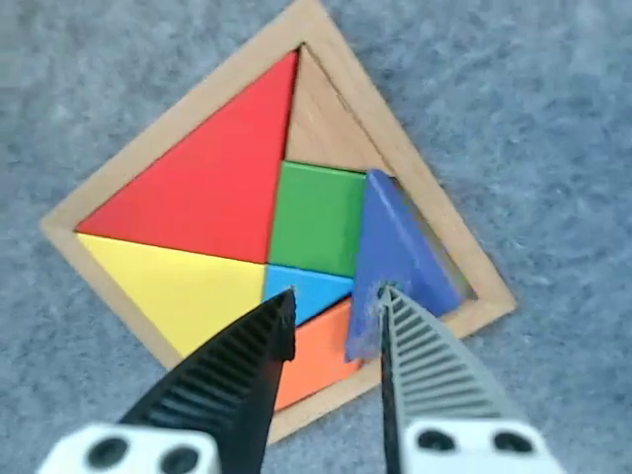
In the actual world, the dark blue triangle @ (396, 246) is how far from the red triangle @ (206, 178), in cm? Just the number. 6.6
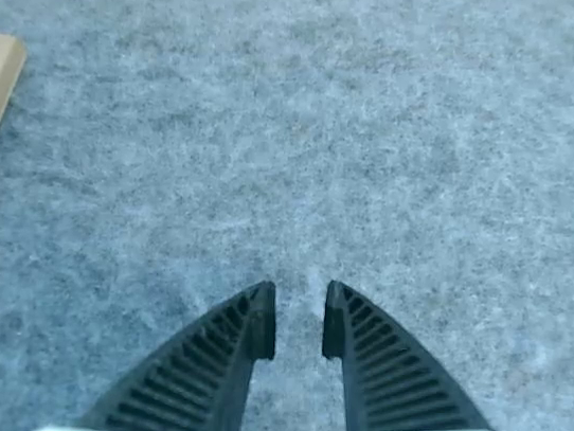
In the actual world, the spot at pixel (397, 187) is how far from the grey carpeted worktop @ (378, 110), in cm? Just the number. 3.1
